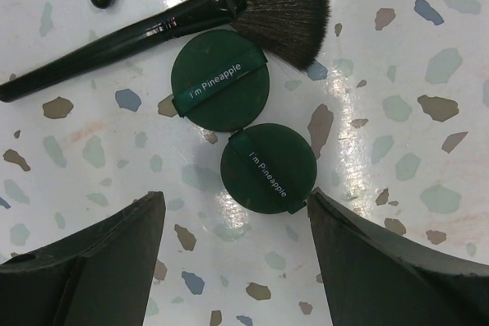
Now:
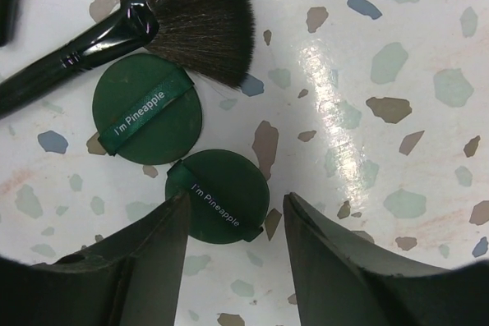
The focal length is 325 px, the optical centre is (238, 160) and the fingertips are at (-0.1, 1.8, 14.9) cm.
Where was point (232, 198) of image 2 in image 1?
[283, 170]
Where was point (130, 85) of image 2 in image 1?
[210, 56]
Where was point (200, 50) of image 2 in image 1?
[278, 32]
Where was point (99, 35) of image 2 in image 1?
[192, 8]
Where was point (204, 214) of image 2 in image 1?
[254, 182]
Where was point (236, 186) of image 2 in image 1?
[288, 160]
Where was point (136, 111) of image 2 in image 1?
[213, 78]
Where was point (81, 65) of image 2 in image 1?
[169, 33]
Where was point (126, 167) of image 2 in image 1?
[189, 131]
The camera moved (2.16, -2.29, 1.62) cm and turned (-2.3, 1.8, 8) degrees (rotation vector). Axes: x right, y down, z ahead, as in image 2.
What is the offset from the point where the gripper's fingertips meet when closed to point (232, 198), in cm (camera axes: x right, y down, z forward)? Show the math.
Match in image 1: (283, 170)
Lens distortion: small
Corrected for the turn = (283, 170) rotated by (2.3, -1.8, -8) degrees = (273, 151)
Parallax in y = 151 - 198 = -47 px
Pixels from centre = 151 - 160 = -9 px
Depth = (focal length × move down - pixels from centre × move ahead) / parallax = (325 × (-2.29) - (-9) × 1.62) / (-47) = (-744.25 - (-14.58)) / (-47) = -729.67 / (-47) = 15.5 cm
Right of the camera = (x - centre x) × depth / focal length = (232 - 238) × 15.5 / 325 = -0.3 cm
Down from the camera = (y - centre y) × depth / focal length = (198 - 160) × 15.5 / 325 = 1.8 cm
Offset = (right, down, depth) - fingertips = (-0.3, 1.8, 15.5) - (-0.1, 1.8, 14.9) = (-0.2, 0.0, 0.6) cm
Between the fingers? yes
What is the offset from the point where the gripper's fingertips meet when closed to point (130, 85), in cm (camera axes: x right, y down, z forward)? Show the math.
Match in image 1: (210, 56)
Lens distortion: small
Corrected for the turn = (210, 56) rotated by (2.3, -1.8, -8) degrees = (184, 47)
Parallax in x = 184 - 130 = 54 px
Pixels from centre = 184 - 238 = -54 px
Depth = (focal length × move right - pixels from centre × move ahead) / parallax = (325 × 2.16 - (-54) × 1.62) / 54 = (702 - (-87.48)) / 54 = 789.48 / 54 = 14.6 cm
Right of the camera = (x - centre x) × depth / focal length = (130 - 238) × 14.6 / 325 = -4.9 cm
Down from the camera = (y - centre y) × depth / focal length = (85 - 160) × 14.6 / 325 = -3.4 cm
Offset = (right, down, depth) - fingertips = (-4.9, -3.4, 14.6) - (-0.1, 1.8, 14.9) = (-4.8, -5.2, -0.3) cm
Between the fingers? no
